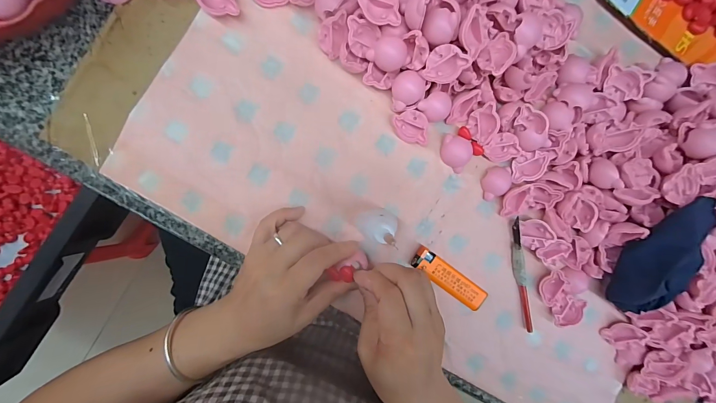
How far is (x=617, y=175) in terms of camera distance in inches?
11.18

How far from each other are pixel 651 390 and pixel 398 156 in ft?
1.190

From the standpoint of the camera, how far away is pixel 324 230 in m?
0.294

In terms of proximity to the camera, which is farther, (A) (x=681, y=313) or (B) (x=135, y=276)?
(B) (x=135, y=276)

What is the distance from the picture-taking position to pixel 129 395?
237 mm

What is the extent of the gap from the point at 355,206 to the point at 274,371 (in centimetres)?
15.7

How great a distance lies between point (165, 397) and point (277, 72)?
0.284 m

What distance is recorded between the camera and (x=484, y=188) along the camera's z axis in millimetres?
305

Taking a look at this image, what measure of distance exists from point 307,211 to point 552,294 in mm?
255

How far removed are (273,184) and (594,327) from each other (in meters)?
0.359

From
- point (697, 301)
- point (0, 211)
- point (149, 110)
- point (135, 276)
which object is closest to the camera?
point (149, 110)

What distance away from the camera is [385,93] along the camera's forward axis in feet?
0.953

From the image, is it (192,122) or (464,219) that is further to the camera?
(464,219)

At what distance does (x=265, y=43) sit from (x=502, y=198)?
0.262 metres

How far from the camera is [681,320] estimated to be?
11.98 inches

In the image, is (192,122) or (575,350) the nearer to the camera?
(192,122)

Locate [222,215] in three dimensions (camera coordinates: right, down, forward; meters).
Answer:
(-0.122, 0.012, 0.282)

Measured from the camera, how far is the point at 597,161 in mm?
297

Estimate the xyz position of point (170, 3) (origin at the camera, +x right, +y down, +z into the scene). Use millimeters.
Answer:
(-159, -168, 266)

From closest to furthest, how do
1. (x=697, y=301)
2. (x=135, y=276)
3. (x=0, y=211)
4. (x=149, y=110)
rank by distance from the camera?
(x=149, y=110) → (x=697, y=301) → (x=0, y=211) → (x=135, y=276)

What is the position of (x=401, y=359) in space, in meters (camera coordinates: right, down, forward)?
(0.031, 0.110, 0.219)

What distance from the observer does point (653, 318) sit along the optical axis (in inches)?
12.20

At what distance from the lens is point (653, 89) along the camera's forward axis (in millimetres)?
295
